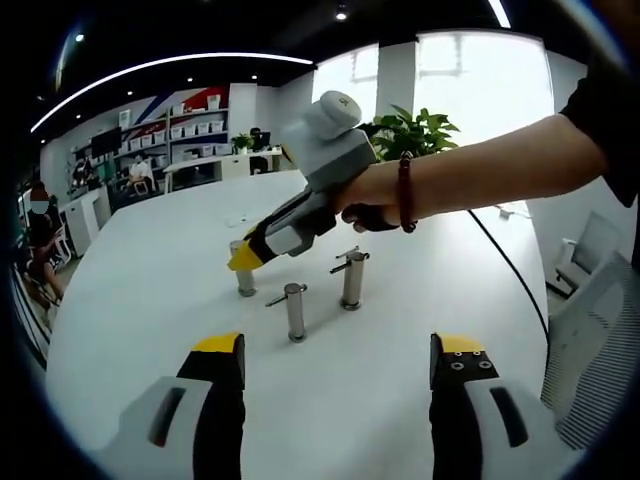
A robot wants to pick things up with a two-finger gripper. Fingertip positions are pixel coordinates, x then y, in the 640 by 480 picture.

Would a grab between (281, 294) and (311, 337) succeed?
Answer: Yes

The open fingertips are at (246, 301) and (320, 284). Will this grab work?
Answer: No

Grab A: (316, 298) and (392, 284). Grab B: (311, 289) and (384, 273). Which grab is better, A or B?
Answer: B

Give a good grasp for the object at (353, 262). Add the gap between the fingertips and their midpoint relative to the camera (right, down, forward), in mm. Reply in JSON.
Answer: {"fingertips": [[323, 291], [375, 271]], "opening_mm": 70, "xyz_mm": [20, 39, 223]}

